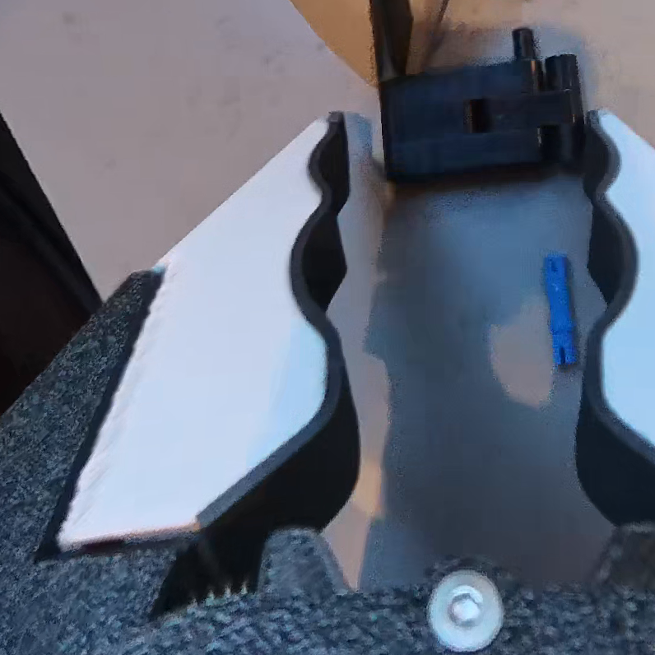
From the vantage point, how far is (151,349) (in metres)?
0.088

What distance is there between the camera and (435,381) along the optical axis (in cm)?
15.9

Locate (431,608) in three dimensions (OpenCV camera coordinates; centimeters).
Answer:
(0.9, 2.1, 5.8)

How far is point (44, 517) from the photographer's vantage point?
0.074m

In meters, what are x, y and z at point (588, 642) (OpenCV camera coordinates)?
(0.020, 0.023, 0.053)

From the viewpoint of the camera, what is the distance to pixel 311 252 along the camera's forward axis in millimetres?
101

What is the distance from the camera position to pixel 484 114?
140 millimetres

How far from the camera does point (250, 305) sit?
0.091 meters

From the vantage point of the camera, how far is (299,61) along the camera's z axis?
16.4cm

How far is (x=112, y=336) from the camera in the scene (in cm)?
9.0

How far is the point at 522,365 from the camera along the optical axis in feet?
0.495
